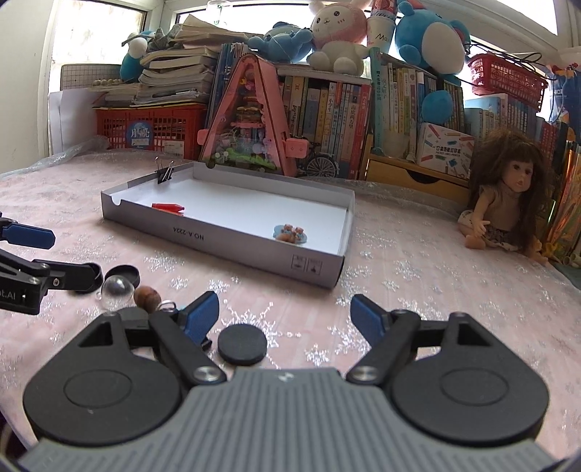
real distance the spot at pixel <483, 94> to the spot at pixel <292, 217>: 23 inches
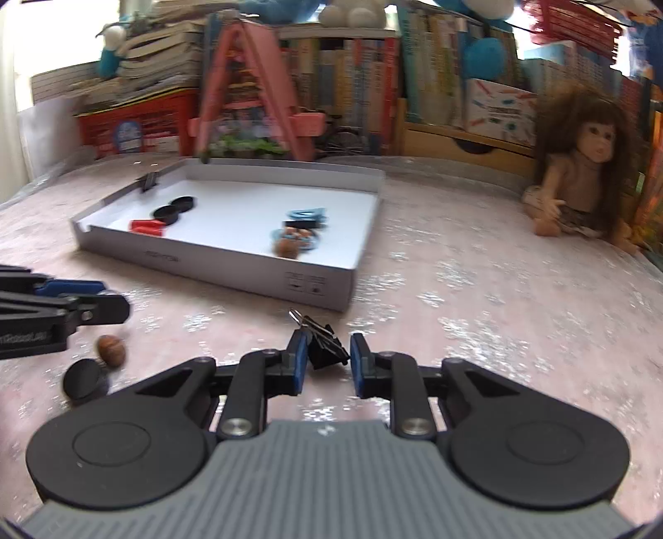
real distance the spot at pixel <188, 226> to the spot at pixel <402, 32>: 18 inches
